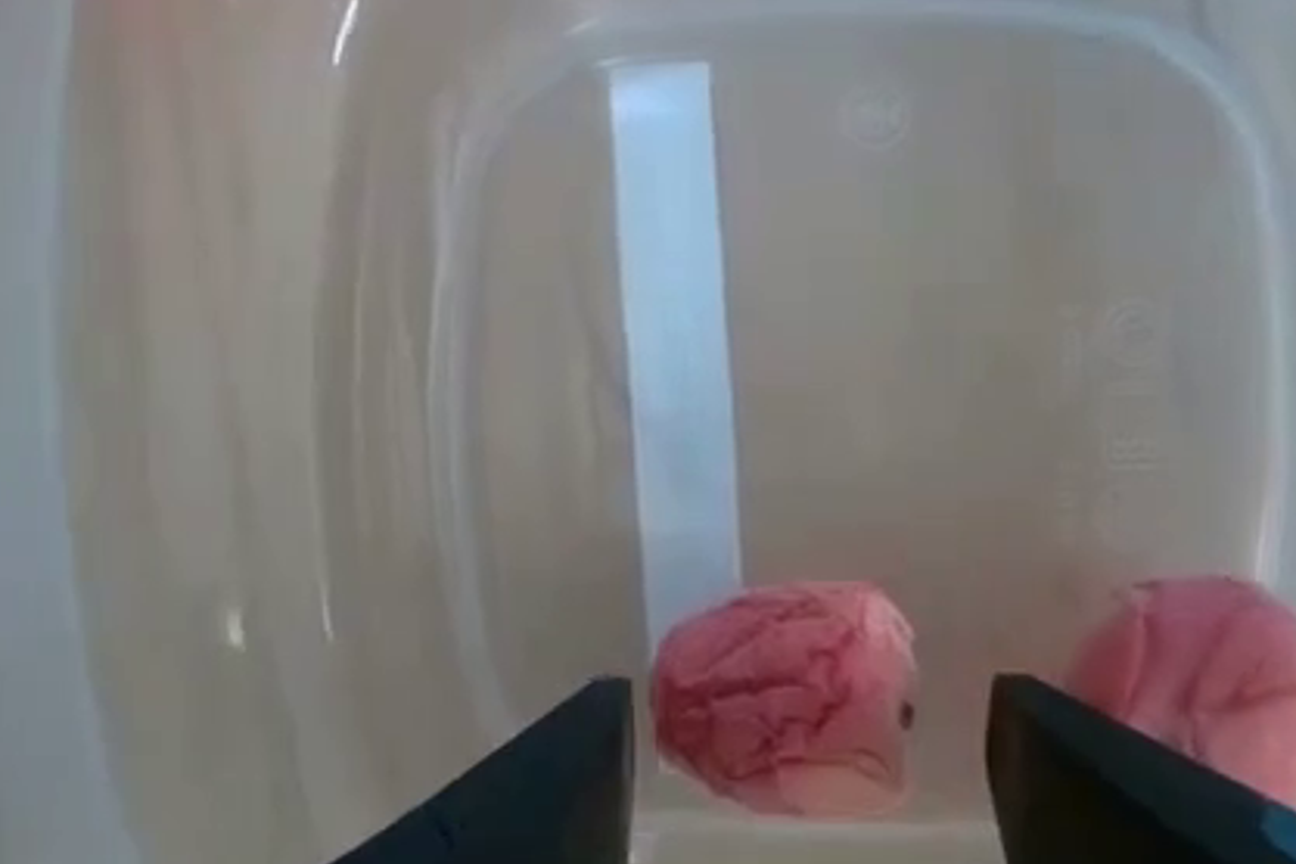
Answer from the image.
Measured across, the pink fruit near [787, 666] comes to 1.2 in.
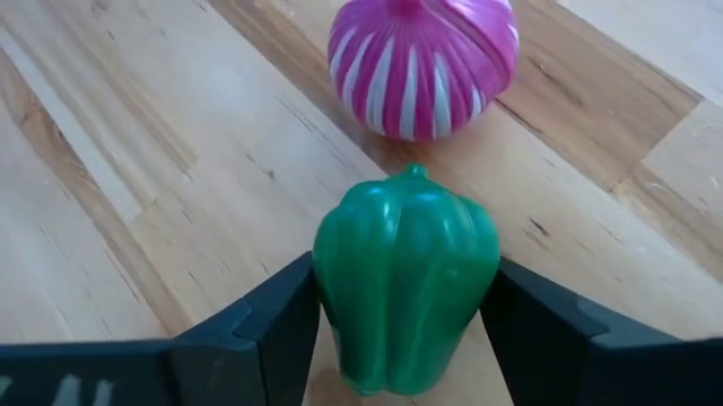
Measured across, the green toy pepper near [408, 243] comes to 1.6 in.
